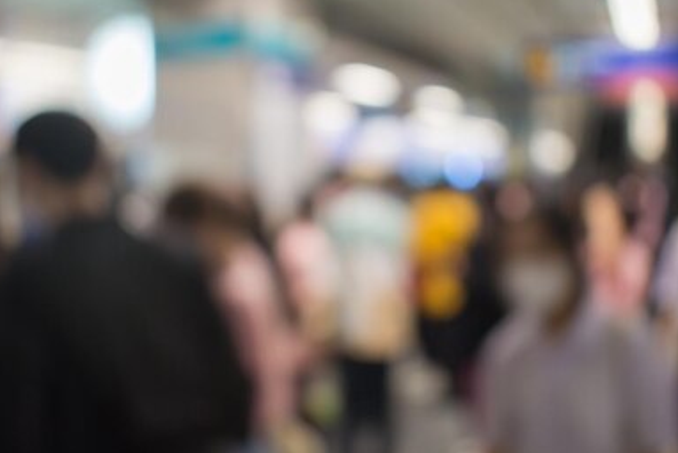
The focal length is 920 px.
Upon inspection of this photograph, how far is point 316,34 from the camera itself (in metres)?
7.28

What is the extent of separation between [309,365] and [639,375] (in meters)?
2.55

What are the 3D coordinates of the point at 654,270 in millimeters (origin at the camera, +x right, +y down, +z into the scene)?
(2041, 287, 5961)

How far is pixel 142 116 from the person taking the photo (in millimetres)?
6857

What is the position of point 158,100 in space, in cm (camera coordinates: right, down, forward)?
(-129, -91, 659)

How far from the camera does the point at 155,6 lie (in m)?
6.61

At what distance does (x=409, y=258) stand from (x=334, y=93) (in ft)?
23.3

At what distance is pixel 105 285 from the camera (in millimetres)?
1635

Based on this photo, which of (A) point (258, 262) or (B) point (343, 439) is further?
(B) point (343, 439)

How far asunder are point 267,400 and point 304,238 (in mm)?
1271

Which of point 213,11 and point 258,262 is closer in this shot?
point 258,262

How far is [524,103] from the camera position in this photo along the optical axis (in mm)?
21758

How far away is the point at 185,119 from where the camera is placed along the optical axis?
6.48 meters

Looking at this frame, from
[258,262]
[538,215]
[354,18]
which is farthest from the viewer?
[354,18]

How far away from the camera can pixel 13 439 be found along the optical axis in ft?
5.11

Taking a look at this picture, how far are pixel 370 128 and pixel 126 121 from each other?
6.69 metres

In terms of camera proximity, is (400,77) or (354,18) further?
(400,77)

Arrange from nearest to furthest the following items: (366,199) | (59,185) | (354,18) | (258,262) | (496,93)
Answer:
(59,185) < (258,262) < (366,199) < (354,18) < (496,93)

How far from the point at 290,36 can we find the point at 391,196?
2.50 meters

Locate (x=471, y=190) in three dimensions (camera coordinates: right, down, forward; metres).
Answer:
(1.06, -0.29, 7.36)

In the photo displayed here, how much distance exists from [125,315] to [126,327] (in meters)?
0.02

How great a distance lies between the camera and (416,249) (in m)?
5.40

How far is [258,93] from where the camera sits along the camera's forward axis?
628cm
